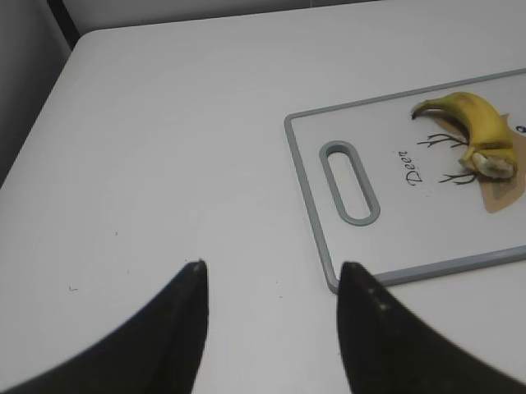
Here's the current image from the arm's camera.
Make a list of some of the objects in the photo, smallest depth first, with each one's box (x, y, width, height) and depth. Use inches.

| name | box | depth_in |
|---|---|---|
| white cutting board | [286, 73, 240, 201] | 15.1 |
| yellow banana | [412, 92, 105, 87] | 15.4 |

